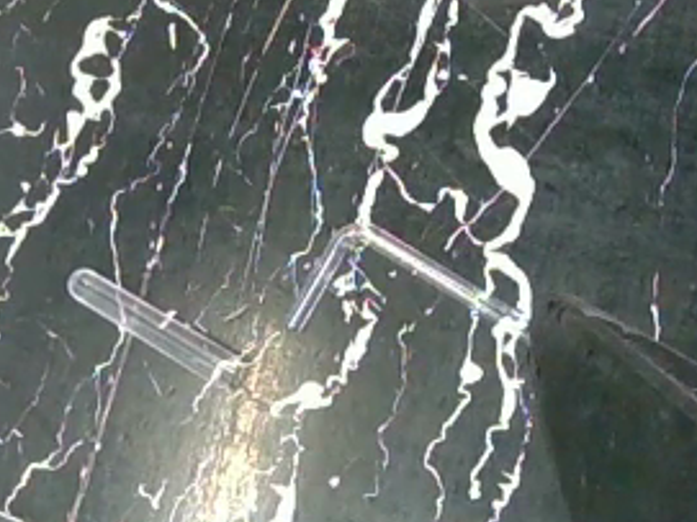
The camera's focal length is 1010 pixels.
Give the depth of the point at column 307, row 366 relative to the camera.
36.2 centimeters.

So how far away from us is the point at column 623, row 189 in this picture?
34.2 centimeters.

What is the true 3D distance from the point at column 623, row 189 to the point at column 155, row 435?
18.7 centimeters.

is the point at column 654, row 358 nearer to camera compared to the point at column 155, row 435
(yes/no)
Yes.

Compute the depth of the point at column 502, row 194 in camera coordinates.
35.3 centimeters.

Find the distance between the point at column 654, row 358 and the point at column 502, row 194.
23.7 centimeters.

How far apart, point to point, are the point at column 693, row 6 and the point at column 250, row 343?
19.2 centimeters.

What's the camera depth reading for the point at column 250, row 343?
36.9 centimeters.

